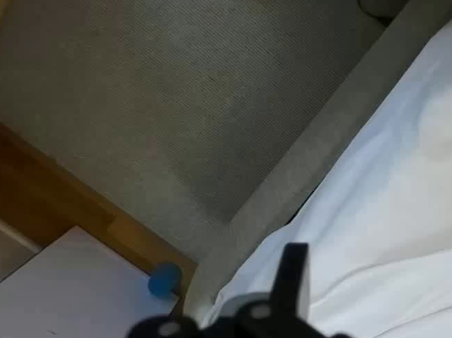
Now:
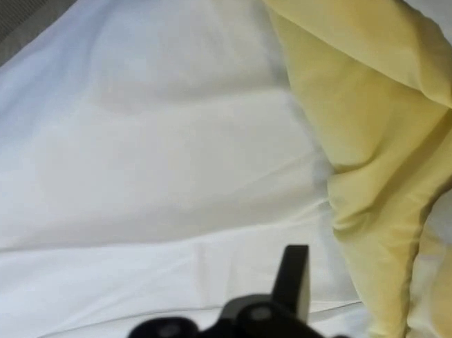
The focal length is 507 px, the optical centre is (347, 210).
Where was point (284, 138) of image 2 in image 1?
out of view
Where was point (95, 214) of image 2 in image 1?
[421, 234]
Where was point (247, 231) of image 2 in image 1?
out of view
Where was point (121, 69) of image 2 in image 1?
[436, 134]
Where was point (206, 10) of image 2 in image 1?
out of view
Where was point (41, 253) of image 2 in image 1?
[388, 266]
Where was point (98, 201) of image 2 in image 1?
[423, 224]
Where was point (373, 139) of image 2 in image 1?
out of view
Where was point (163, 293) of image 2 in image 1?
out of view
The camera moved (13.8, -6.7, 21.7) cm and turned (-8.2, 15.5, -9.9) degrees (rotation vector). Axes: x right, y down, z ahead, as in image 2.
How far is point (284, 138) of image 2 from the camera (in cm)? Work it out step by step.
Match in image 1: out of view, so can't triangulate
Estimated depth ≈ 43.7 cm
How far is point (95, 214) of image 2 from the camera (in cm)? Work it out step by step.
Match in image 1: (421, 234)
Lens distortion: small
With the camera's turn undone = (421, 234) rotated by (8.2, -15.5, 9.9) degrees = (285, 162)
Parallax in x = 285 - 95 = 190 px
Pixels from centre = 285 - 347 = -62 px
Depth = (focal length * move right - pixels from centre * move ahead) / parallax = (507 * 13.8 - (-62) * 21.7) / 190 = (6996.6 - (-1345.4)) / 190 = 8342 / 190 = 43.9 cm
